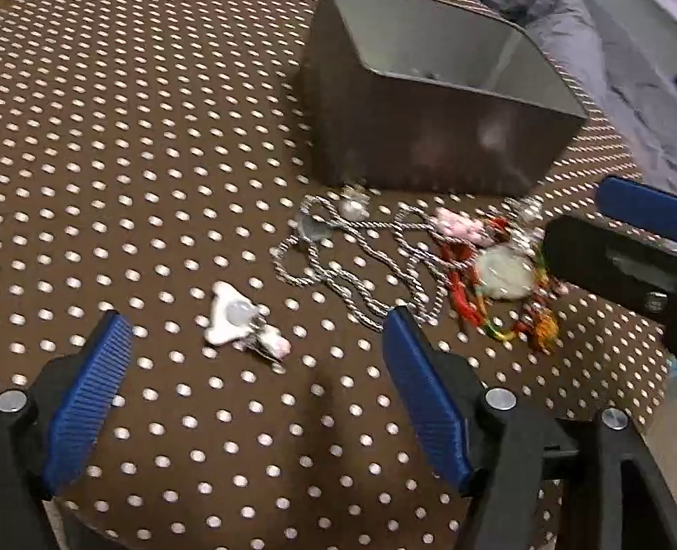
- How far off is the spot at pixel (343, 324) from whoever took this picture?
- 170 millimeters
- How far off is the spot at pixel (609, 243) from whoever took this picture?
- 100 millimeters
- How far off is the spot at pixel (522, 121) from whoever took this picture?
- 185 millimeters
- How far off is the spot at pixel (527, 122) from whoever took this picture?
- 187 millimeters
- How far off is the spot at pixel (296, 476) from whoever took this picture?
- 136 millimeters
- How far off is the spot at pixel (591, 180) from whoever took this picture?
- 292 millimeters
